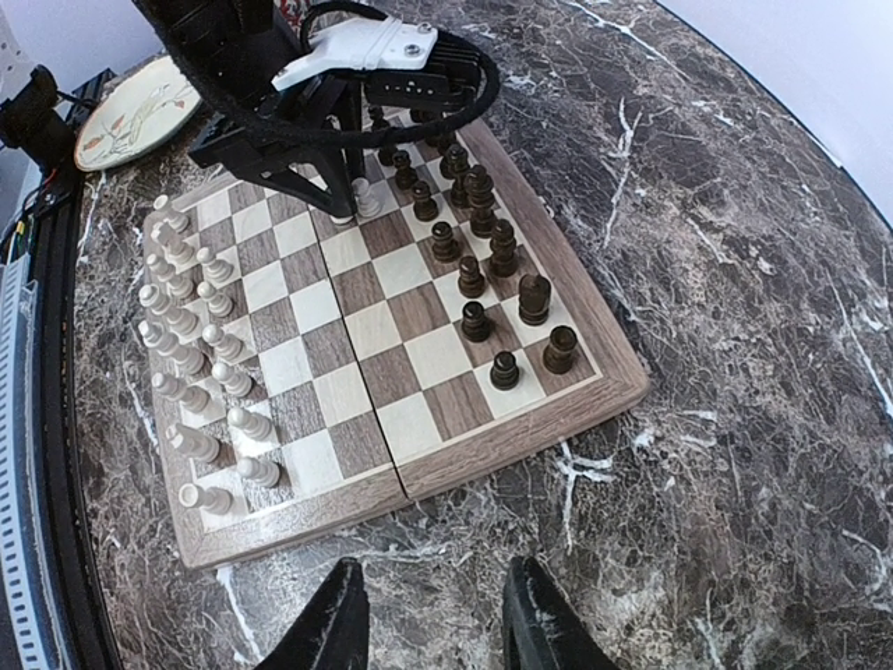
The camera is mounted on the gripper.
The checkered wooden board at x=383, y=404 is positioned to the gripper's left.
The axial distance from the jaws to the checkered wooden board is 0.155 m.
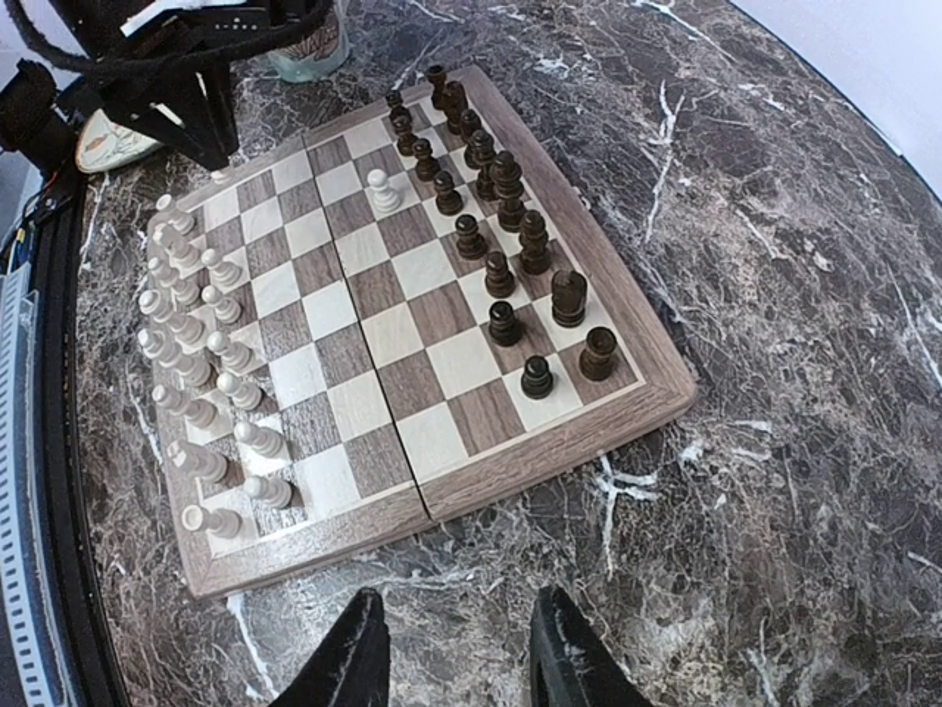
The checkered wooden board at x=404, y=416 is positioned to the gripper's left.
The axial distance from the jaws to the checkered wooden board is 0.148 m.
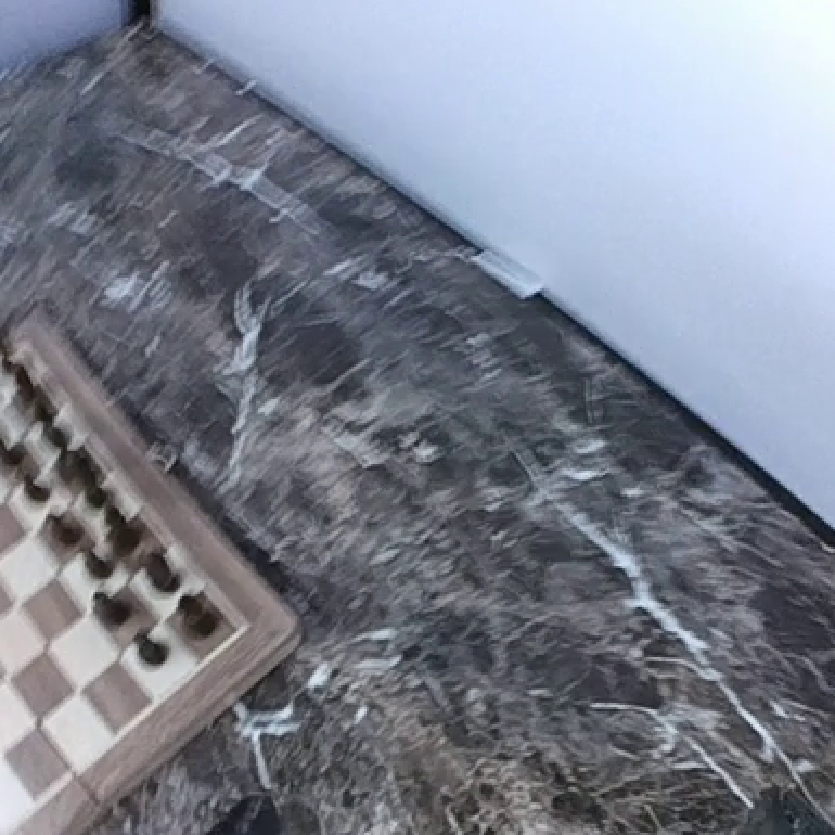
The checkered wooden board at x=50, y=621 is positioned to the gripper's left.
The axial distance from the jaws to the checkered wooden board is 0.203 m.
